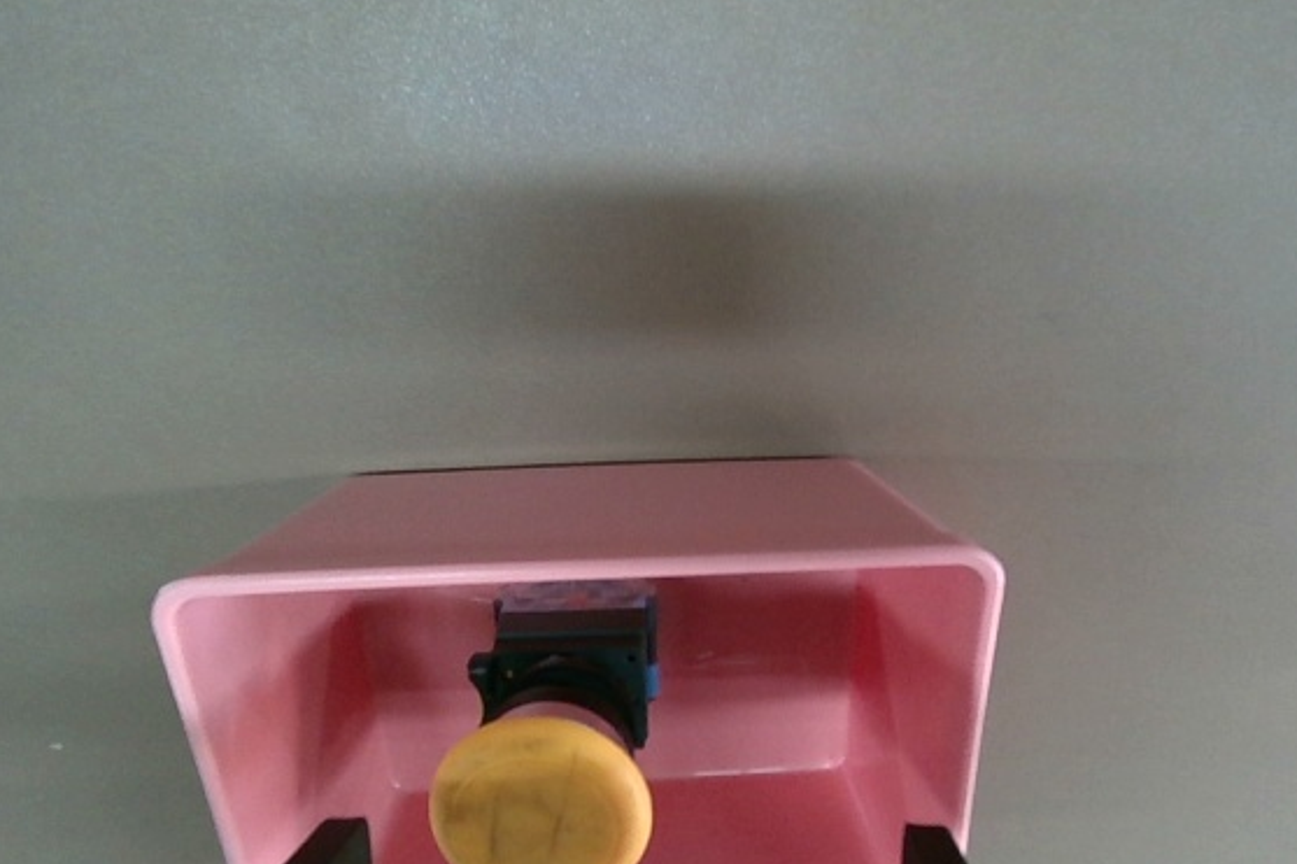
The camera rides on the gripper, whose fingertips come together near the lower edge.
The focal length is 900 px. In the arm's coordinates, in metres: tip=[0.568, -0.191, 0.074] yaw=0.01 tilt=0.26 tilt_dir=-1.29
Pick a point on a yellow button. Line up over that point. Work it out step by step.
Yellow button: at (541, 804)
Spot straight below the gripper: (645, 846)
Gap right in the picture ≈ -0.017 m
Gap up in the picture ≈ 0.014 m
Picture right, in the arm's axes = (cos(yaw), sin(yaw)) = (cos(0.01), sin(0.01)) = (1.000, 0.010)
Picture up, in the arm's axes = (-sin(yaw), cos(yaw)) = (-0.010, 1.000)
Move = gap right * picture right + gap up * picture up = -0.017 * (1.000, 0.010) + 0.014 * (-0.010, 1.000) = (-0.017, 0.014) m
New position = tip + move = (0.568, -0.191) + (-0.017, 0.014) = (0.551, -0.177) m
Length of the move = sqrt((-0.017)^2 + 0.014^2) = 0.022 m
Lined up already (within 0.02 m)? 0.022 >= 0.02, so no
